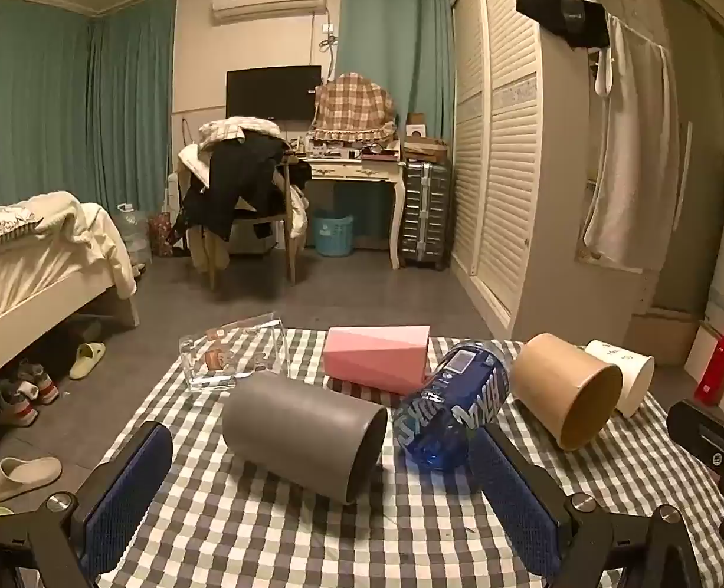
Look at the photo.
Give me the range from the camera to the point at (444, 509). 22.2 centimeters
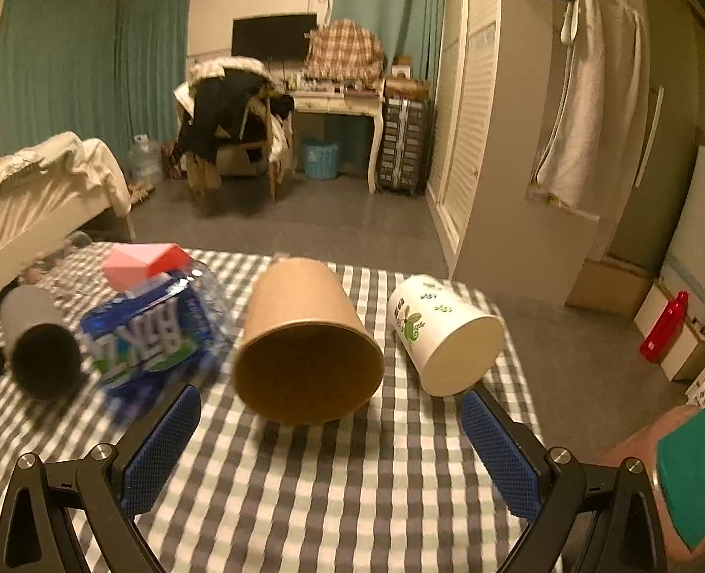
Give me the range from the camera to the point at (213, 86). 122.1 centimeters
